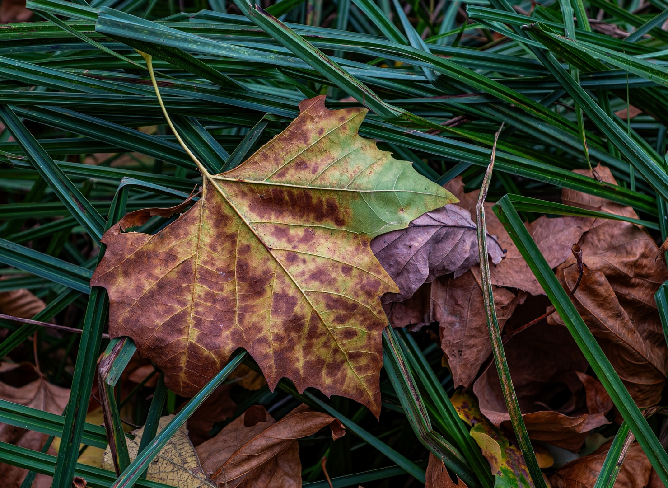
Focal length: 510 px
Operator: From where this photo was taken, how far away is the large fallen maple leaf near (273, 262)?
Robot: 24.5 centimeters
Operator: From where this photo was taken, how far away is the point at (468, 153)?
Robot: 28.4 centimeters
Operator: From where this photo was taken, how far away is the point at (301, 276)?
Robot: 24.5 centimeters
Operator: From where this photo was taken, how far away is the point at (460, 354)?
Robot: 27.3 centimeters
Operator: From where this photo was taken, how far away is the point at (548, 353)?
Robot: 29.1 centimeters
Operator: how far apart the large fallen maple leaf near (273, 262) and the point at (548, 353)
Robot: 16.8 centimeters
